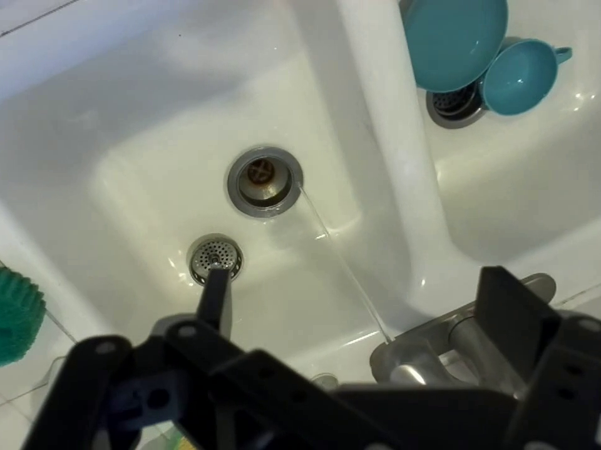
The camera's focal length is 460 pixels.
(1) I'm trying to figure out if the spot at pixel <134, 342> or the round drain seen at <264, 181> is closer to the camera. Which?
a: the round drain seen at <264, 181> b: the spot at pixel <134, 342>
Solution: b
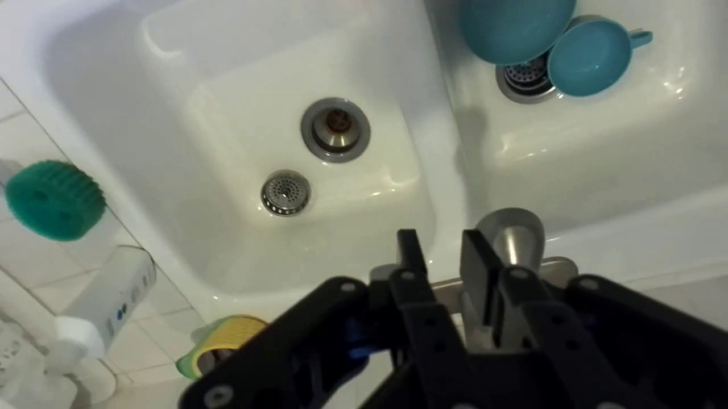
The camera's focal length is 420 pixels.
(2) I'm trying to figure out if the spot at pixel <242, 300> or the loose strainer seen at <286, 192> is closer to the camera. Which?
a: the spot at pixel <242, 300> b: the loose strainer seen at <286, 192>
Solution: a
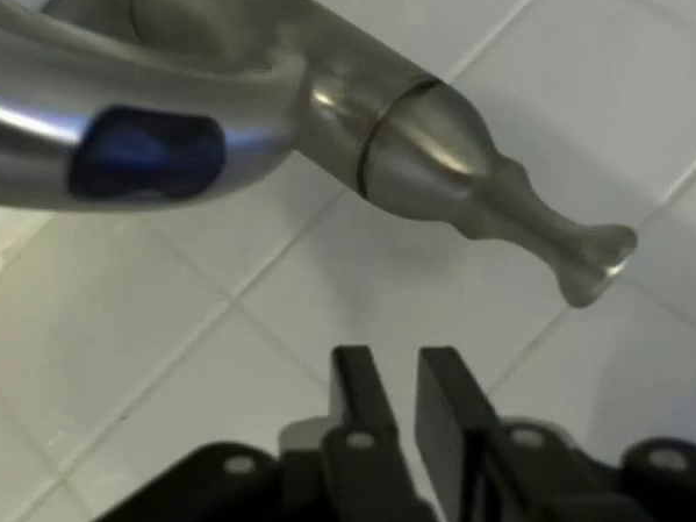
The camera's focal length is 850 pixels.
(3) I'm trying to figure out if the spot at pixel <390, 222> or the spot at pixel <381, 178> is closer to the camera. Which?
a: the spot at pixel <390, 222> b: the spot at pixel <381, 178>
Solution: b
